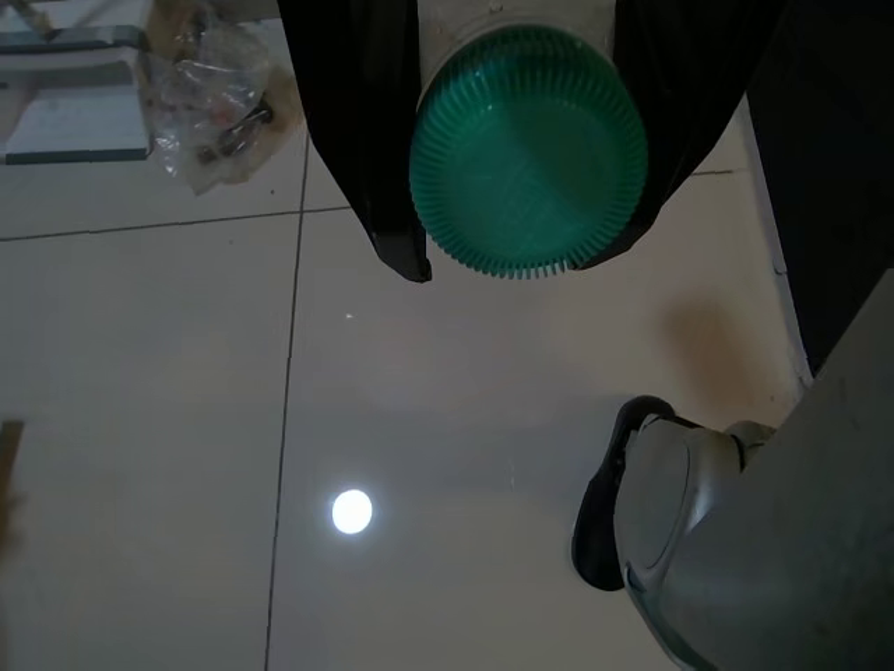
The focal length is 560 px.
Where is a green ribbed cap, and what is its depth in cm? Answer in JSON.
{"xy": [530, 146], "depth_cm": 6.7}
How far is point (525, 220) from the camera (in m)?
0.07
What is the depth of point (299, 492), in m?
0.54
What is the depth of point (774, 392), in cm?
49.8
